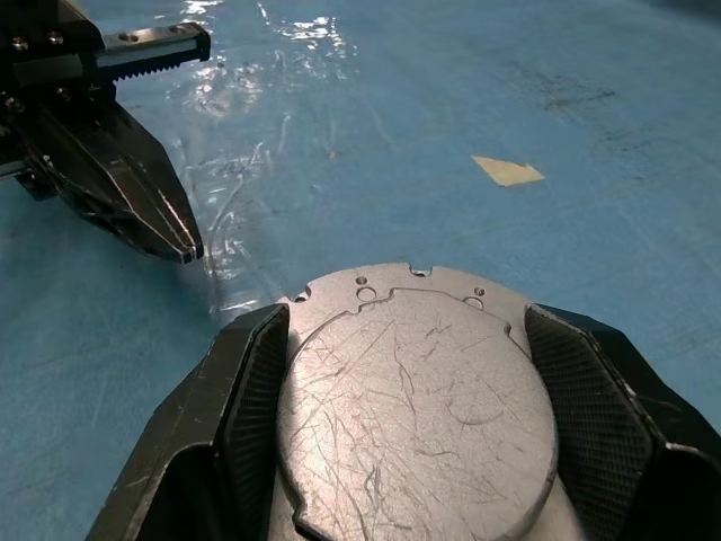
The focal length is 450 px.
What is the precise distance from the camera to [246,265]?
0.190 meters

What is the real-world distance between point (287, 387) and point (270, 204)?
0.484 feet

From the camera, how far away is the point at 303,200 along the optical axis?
8.79 inches

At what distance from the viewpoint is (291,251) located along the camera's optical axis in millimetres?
197

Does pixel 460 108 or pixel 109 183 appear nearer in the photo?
pixel 109 183

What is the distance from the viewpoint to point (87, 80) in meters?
0.151

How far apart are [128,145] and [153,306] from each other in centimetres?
6.3

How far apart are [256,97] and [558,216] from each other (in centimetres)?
20.3

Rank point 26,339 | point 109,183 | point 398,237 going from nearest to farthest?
point 109,183
point 26,339
point 398,237

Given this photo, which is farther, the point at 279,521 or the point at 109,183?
the point at 109,183

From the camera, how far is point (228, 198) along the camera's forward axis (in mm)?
222

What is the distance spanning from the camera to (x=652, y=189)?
234 mm

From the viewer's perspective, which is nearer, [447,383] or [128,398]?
[447,383]

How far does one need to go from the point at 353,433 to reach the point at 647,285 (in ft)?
0.546

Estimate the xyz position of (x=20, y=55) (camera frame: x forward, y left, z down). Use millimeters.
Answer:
(133, 101, -66)

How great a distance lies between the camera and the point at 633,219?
0.711ft

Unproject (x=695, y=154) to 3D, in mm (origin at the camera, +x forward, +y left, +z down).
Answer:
(256, -198, -69)

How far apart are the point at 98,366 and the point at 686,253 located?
0.250 meters

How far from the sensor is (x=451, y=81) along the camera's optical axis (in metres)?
0.315

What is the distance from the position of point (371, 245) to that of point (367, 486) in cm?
13.9

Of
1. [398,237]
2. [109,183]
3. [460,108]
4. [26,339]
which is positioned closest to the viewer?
[109,183]

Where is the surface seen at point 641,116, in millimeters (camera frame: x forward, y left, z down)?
(286, -186, -102)

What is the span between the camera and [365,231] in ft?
0.684
